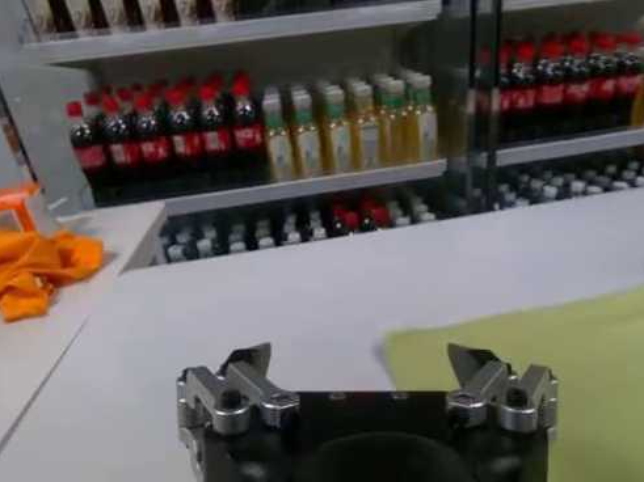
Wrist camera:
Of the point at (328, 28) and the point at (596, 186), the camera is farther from the point at (596, 186).
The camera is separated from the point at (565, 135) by 110 centimetres.
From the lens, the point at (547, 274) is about 43 centimetres away.
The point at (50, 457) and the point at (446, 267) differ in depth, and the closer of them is the point at (50, 457).
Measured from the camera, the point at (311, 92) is 107 centimetres away.
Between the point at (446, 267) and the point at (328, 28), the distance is 68 centimetres.
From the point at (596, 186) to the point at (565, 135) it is 19 centimetres.
